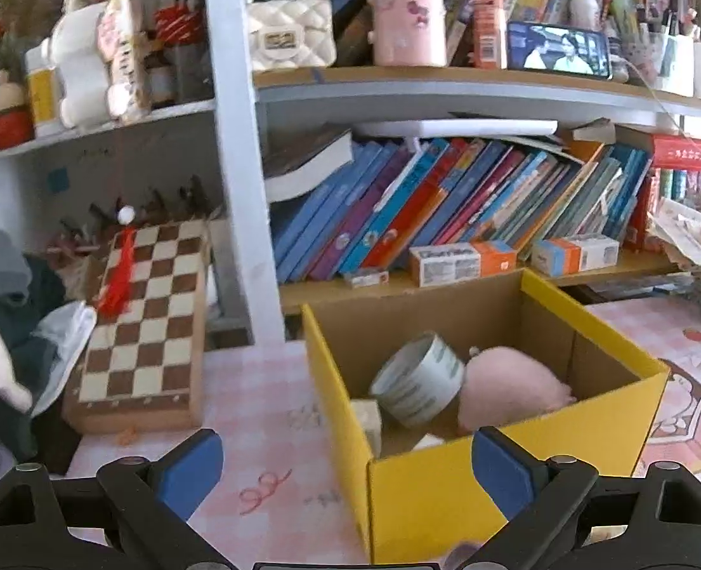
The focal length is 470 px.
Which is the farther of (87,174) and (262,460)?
(87,174)

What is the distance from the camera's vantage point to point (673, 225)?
2.169 feet

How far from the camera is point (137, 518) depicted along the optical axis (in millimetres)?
69

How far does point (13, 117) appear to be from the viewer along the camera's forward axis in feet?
1.616

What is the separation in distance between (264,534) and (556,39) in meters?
0.669

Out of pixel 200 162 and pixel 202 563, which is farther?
pixel 200 162

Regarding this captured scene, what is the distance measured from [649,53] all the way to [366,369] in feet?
1.981

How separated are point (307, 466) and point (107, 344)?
10.07 inches

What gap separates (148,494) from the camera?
0.255ft

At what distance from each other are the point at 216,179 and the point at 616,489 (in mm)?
769

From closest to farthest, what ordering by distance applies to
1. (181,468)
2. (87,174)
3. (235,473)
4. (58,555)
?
(58,555) < (181,468) < (235,473) < (87,174)

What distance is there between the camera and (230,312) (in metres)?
0.667

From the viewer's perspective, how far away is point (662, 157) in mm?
705

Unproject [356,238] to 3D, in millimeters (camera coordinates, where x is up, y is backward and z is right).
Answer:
(65, -662, 8)

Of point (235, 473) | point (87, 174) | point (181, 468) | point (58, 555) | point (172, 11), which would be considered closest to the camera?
point (58, 555)

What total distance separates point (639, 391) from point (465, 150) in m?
0.443

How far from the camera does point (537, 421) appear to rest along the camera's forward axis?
0.261 meters

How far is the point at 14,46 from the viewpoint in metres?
0.518

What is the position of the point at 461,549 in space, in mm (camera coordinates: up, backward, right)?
(-168, -264, 72)

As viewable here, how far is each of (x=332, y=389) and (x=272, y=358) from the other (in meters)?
0.246

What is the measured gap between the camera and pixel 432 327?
0.471 metres

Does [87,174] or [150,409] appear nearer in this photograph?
[150,409]

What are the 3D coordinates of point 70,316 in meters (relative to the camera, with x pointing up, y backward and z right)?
(-0.031, -0.476, -0.321)
